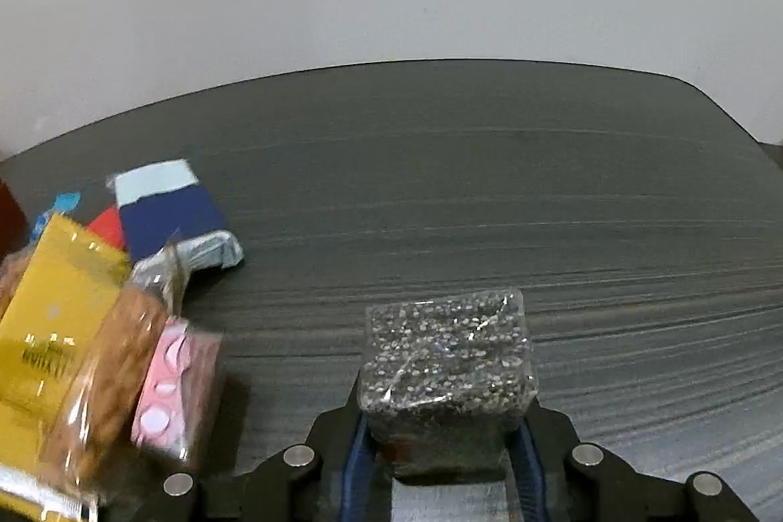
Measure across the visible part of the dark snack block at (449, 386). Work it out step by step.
True span ≈ 3.2 cm
Edges: (359, 399), (534, 375)
Apparent span = √((534 - 359)² + (399 - 375)²) = 177 px
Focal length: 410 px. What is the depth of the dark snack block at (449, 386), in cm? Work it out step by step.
Distance = focal length · true span / apparent span = 410 · 3.2 / 177 = 7.4 cm
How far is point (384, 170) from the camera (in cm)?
22.8
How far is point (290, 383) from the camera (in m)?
0.140
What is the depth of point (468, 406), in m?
0.070
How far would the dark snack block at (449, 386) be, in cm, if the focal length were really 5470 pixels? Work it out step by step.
Distance = focal length · true span / apparent span = 5470 · 3.2 / 177 = 98.9 cm
